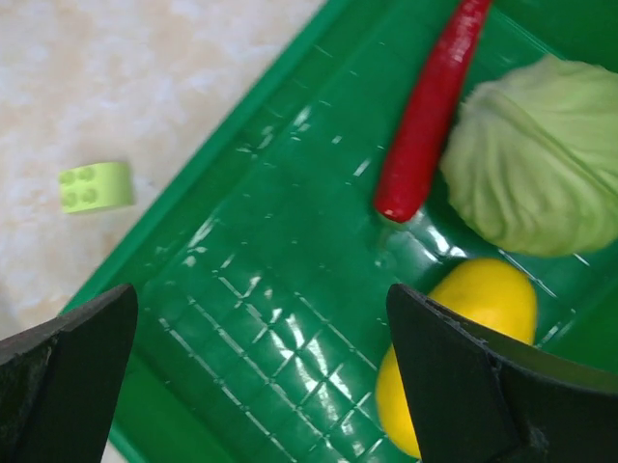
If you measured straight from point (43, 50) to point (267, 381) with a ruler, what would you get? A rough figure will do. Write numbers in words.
three hundred eleven millimetres
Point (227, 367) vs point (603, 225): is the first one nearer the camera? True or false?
false
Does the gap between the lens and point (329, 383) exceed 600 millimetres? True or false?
false
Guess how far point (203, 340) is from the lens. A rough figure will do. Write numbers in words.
two hundred ninety-one millimetres
